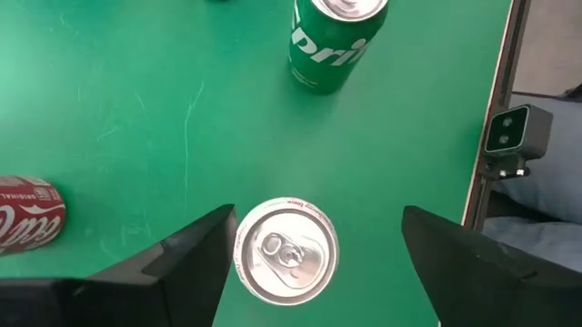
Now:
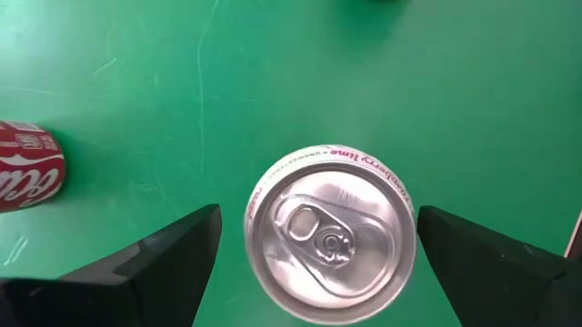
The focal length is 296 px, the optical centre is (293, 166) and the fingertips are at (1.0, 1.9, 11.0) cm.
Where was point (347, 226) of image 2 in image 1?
[297, 245]
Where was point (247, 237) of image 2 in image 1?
[238, 255]
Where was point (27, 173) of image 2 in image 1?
[39, 220]
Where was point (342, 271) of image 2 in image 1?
[295, 272]
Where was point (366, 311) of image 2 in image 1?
[309, 297]
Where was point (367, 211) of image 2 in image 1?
[309, 236]
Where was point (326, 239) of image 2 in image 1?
[285, 253]
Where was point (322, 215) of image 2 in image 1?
[282, 239]
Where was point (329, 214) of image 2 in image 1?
[287, 238]
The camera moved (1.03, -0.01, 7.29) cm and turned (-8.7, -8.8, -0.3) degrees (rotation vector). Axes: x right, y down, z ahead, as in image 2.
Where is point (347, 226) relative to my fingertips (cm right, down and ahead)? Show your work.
Same point in image 1: (297, 245)
Lens distortion: small
Without the rotation = (297, 245) rotated by (8.7, 8.8, 0.3) degrees = (342, 199)
Shift in y = 199 - 226 = -27 px
Pixels from centre = 199 - 166 = 33 px
Depth = (focal length * move down - pixels from centre * move ahead) / shift = (296 * (-0.01) - 33 * 7.29) / (-27) = (-2.96 - 240.57) / (-27) = -243.53 / (-27) = 9.0 cm
Right of the camera = (x - centre x) * depth / focal length = (347 - 293) * 9.0 / 296 = 1.6 cm
Down from the camera = (y - centre y) * depth / focal length = (226 - 166) * 9.0 / 296 = 1.8 cm
From the fingertips = (right, down, depth) - fingertips = (1.6, 1.8, 9.0) - (1.0, 1.9, 11.0) = (0.6, -0.1, -2.0) cm
Between the fingers? yes
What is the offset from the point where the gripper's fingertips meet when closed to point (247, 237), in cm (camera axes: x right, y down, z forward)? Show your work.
Same point in image 1: (238, 255)
Lens distortion: small
Without the rotation = (238, 255) rotated by (8.7, 8.8, 0.3) degrees = (285, 207)
Shift in x = 285 - 247 = 38 px
Pixels from centre = 285 - 293 = -8 px
Depth = (focal length * move right - pixels from centre * move ahead) / shift = (296 * 1.03 - (-8) * 7.29) / 38 = (304.88 - (-58.32)) / 38 = 363.2 / 38 = 9.6 cm
Right of the camera = (x - centre x) * depth / focal length = (247 - 293) * 9.6 / 296 = -1.5 cm
Down from the camera = (y - centre y) * depth / focal length = (237 - 166) * 9.6 / 296 = 2.3 cm
From the fingertips = (right, down, depth) - fingertips = (-1.5, 2.3, 9.6) - (1.0, 1.9, 11.0) = (-2.5, 0.4, -1.4) cm
Between the fingers? maybe
